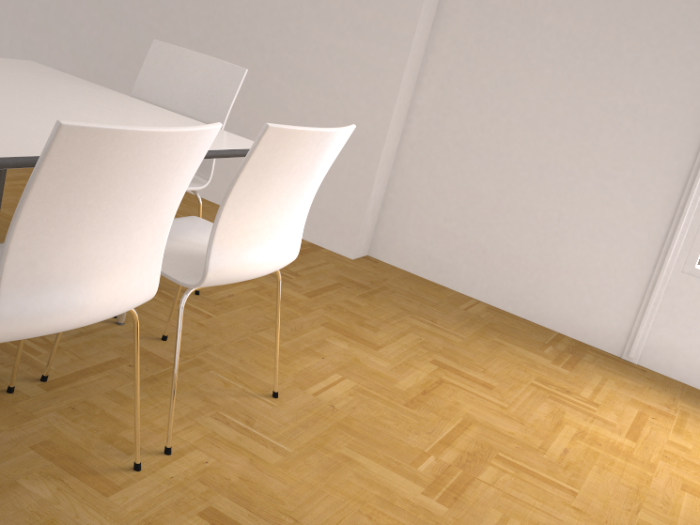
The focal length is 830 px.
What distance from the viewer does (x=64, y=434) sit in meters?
2.20

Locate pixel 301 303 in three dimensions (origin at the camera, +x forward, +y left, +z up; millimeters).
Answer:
(3602, 211, -178)

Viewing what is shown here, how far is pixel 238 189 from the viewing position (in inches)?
82.1

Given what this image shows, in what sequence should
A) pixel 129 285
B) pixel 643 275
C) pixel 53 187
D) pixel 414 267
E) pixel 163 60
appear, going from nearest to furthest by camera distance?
pixel 53 187, pixel 129 285, pixel 163 60, pixel 643 275, pixel 414 267

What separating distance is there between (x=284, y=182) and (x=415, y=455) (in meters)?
0.97

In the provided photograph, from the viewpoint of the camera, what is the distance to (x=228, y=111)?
317 cm

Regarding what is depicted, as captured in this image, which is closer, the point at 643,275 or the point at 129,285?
the point at 129,285

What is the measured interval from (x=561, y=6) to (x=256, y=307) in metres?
2.05

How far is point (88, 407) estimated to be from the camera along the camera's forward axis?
2355 millimetres

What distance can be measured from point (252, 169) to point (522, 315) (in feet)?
8.23

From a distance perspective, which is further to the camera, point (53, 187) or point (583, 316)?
point (583, 316)

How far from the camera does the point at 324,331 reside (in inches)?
133

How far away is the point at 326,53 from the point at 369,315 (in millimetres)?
1503

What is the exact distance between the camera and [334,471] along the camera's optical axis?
2380 mm

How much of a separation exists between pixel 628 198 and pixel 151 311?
2268 millimetres

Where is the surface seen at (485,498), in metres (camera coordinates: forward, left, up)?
(2.47, -0.39, -0.69)

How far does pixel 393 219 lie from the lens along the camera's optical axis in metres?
4.51

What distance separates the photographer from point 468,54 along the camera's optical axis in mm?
4192

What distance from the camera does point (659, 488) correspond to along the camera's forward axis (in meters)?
2.83

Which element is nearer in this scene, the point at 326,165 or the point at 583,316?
the point at 326,165

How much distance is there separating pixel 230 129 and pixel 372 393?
2264 mm

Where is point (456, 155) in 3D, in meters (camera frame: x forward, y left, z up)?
(4.30, -0.55, 0.55)

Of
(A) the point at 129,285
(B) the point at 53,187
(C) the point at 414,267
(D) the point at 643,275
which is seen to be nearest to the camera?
(B) the point at 53,187
